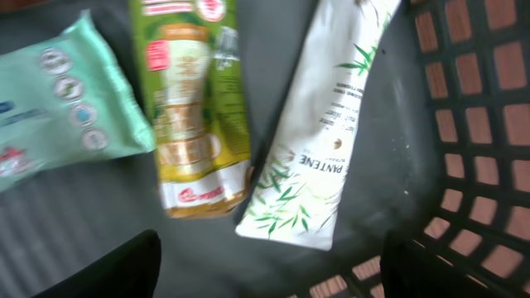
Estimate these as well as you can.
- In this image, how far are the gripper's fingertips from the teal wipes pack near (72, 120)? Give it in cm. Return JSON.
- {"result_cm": 13.2}
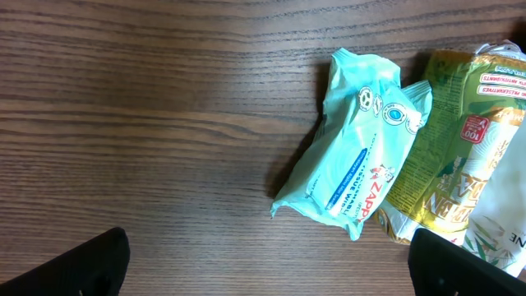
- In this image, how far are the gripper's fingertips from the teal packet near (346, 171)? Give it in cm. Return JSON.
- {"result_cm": 9.6}
